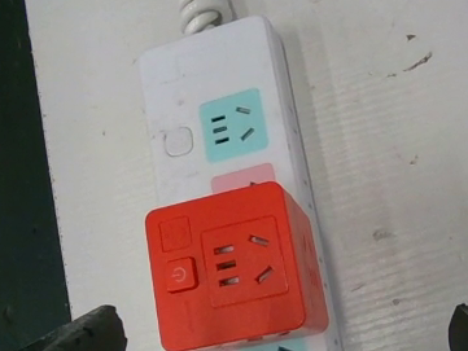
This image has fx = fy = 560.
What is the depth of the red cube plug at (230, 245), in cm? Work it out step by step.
Actual size ≈ 5.8 cm
Edges: (222, 193), (246, 341)
Size in pixels = √((246 − 222)² + (341 − 193)²) = 150 px
Distance from the camera = focal length × actual size ÷ size in pixels = 560 × 5.8 ÷ 150 = 21.7 cm
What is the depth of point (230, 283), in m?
0.215
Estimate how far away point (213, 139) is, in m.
0.288
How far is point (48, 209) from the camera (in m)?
0.344
